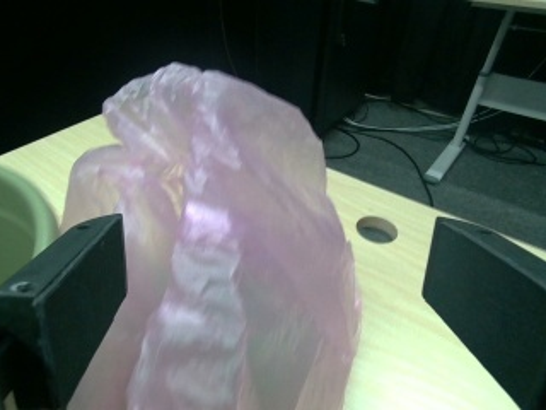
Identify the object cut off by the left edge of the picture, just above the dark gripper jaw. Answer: A pale green, round-rimmed container
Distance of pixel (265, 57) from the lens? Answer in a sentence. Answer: The range from the camera to pixel (265, 57) is 1.62 meters.
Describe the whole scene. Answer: A crumpled, translucent pink plastic bag stands on a light wood-coloured table between two dark gripper jaws, with part of a pale green container to its left. The table has a round hole in its surface. Behind it are a dark background, a grey floor with loose cables and the pale leg of another table.
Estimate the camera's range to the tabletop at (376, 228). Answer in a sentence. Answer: The range from the camera to the tabletop at (376, 228) is 0.49 meters.
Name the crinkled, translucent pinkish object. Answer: A plastic bag
